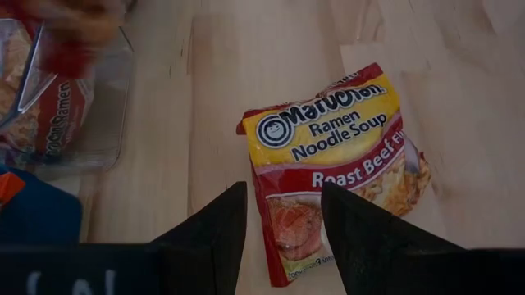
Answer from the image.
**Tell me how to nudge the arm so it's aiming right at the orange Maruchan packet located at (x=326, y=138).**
right by 2.9 cm, up by 0.4 cm

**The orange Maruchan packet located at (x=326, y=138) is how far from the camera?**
about 16.9 cm

